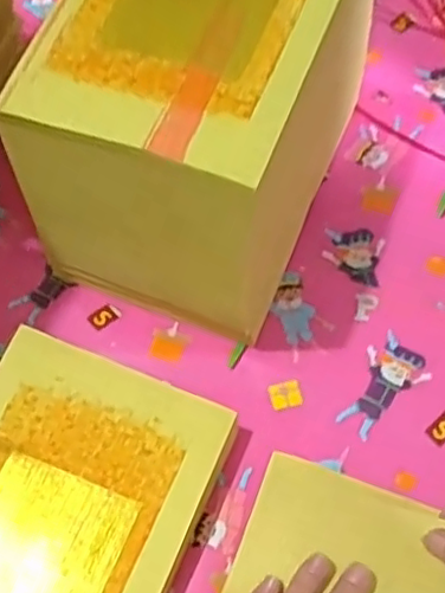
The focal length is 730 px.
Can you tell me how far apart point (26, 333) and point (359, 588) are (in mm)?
271

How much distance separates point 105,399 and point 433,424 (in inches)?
8.76

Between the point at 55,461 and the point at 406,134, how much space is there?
1.265 feet

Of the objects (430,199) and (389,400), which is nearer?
(389,400)

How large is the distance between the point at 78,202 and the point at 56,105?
0.056 m

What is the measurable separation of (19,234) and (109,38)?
0.175 metres

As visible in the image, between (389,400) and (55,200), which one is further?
(389,400)

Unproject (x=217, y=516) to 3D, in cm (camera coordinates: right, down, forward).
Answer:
(-0.3, 14.4, 45.9)

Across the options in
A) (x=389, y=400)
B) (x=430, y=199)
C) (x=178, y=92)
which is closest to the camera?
(x=178, y=92)

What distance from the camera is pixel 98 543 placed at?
0.419 m

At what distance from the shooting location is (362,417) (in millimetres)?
500

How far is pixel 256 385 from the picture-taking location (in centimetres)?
51.1

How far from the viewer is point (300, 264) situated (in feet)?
1.844

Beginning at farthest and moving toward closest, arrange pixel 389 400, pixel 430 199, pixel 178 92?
1. pixel 430 199
2. pixel 389 400
3. pixel 178 92

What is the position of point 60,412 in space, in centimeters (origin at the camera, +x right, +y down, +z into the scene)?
(-10.6, 7.6, 46.4)

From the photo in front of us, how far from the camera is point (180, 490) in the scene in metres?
0.439

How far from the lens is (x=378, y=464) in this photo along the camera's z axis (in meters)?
0.484

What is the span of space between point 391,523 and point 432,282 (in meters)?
0.203

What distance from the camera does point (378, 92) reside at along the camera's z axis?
2.154ft

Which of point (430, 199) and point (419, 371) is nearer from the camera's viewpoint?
point (419, 371)

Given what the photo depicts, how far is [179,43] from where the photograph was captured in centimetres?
44.9

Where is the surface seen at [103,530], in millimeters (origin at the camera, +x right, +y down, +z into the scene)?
(-73, 143, 423)

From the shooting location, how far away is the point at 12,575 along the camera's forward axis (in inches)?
15.89
